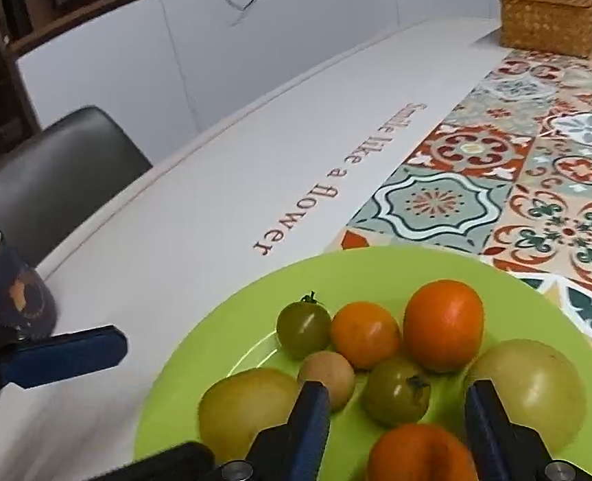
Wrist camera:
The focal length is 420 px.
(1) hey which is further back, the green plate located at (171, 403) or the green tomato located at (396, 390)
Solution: The green plate
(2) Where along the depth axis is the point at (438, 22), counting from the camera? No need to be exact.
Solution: ~85 centimeters
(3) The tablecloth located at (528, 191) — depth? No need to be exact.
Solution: ~28 centimeters
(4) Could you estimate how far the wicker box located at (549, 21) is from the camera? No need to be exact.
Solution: ~53 centimeters
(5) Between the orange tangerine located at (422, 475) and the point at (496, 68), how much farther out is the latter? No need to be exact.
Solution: ~40 centimeters
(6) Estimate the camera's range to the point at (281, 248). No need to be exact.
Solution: ~30 centimeters
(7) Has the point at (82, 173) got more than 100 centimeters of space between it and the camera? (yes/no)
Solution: No
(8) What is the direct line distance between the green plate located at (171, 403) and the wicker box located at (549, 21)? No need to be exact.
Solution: ~71 centimeters
